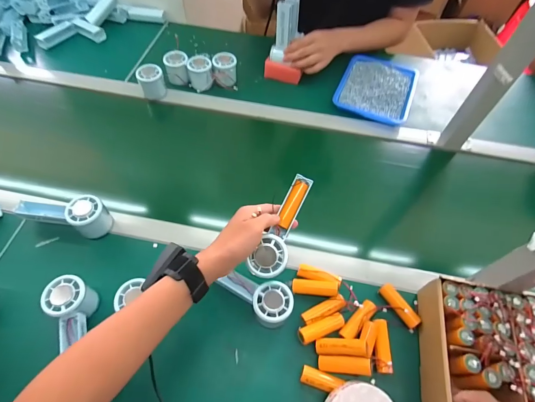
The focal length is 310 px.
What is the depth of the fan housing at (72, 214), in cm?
53.9
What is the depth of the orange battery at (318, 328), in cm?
46.2
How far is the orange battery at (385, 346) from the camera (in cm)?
46.0
